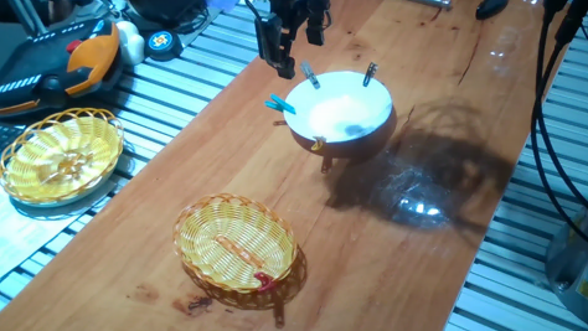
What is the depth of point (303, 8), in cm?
76.9
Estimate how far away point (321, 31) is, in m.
0.835
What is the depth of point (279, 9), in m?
0.729
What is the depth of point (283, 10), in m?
0.731
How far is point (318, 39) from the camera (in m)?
0.848
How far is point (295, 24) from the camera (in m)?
0.756
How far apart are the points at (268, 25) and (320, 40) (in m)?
0.144
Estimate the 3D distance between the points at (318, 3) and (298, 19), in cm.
9.0
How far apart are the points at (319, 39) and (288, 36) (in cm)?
10.0
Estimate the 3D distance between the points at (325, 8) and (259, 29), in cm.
13.7
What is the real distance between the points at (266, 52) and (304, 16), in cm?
7.8
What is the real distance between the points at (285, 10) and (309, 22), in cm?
10.1
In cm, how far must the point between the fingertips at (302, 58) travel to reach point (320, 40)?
4.4
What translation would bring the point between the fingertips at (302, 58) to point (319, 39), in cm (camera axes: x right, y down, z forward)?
2.4, -3.3, 1.7
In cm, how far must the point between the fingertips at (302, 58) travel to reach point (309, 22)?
5.4
